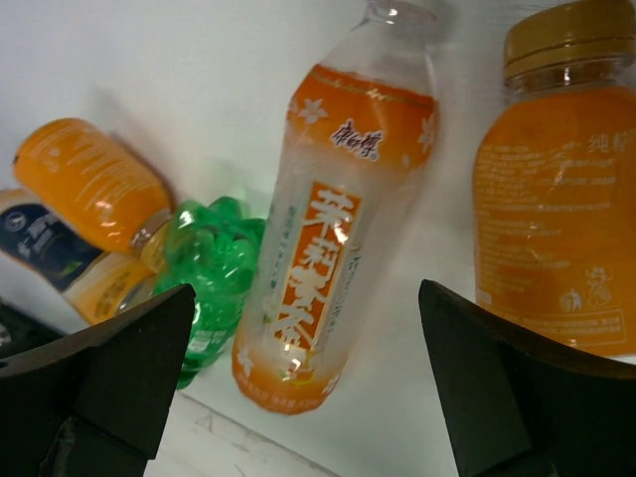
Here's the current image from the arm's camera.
If this photo were rotated a quarter turn clockwise, would the white-capped orange bottle located at [361, 116] end up below or above the orange-capped bottle located at [106, 196]?
Answer: Below.
A robot computes the horizontal offset from the yellow cap located at [583, 29] to the orange-capped bottle located at [106, 196] in image pixels, with x increasing rightward. Is that offset negative or positive?
Answer: Negative.
Would pulling the white-capped orange bottle located at [361, 116] toward the yellow cap located at [583, 29] mean dragging it to the left in the image?
Answer: No.
Suppose the wrist-camera picture is spun 180 degrees. Of the white-capped orange bottle located at [361, 116] or the orange-capped bottle located at [106, 196], which ends up closer to the image's bottom?
Answer: The white-capped orange bottle.
